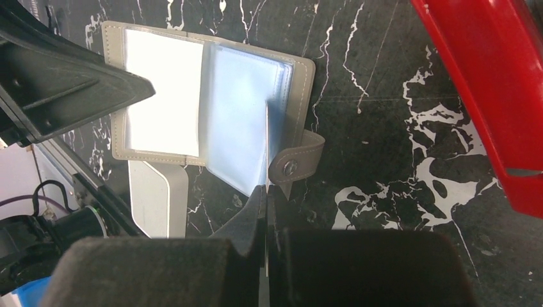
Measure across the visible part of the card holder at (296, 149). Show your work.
Real span ≈ 10.2 cm
Edges: (193, 164), (224, 39)
Span in the image = √((224 − 193)² + (164 − 39)²) = 129 px
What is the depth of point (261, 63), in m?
0.17
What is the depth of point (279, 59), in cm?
16.1
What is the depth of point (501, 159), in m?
0.09
